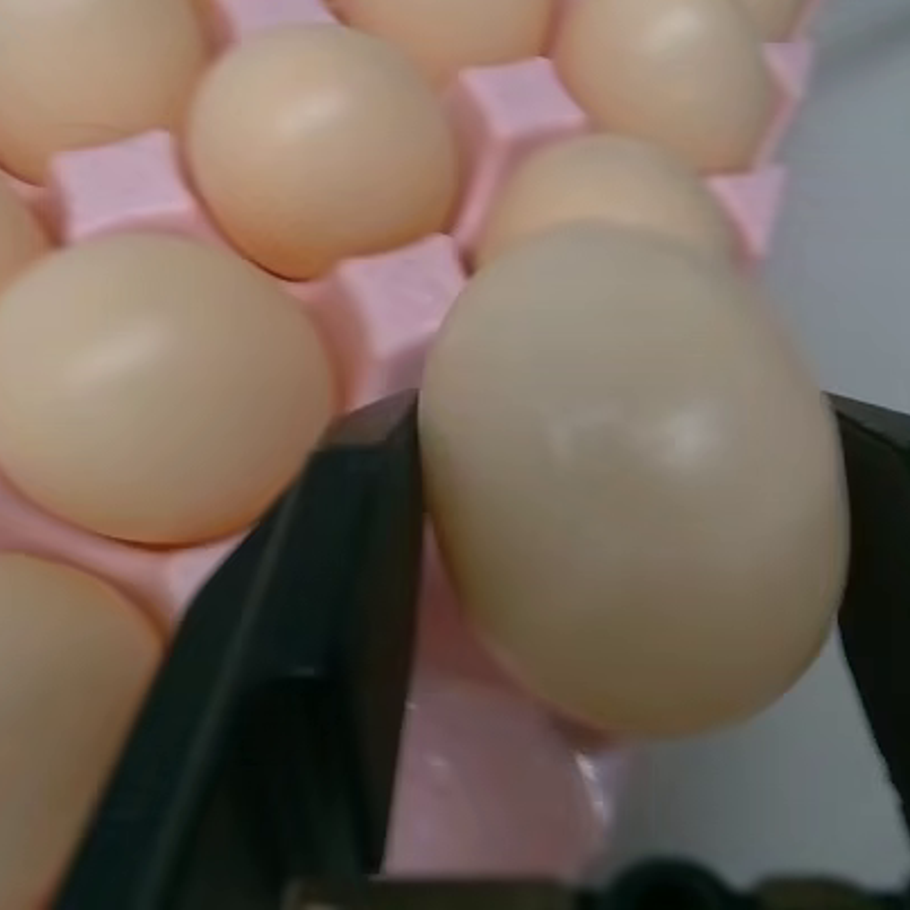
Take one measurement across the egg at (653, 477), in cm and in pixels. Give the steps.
Actual size: about 4.0 cm
Opposite edges: (430, 505), (838, 454)
Apparent size = sqrt((838 - 430)^2 + (505 - 454)^2) = 411 px
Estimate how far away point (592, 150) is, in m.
0.129
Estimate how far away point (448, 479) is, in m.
0.088
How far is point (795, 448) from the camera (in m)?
0.081
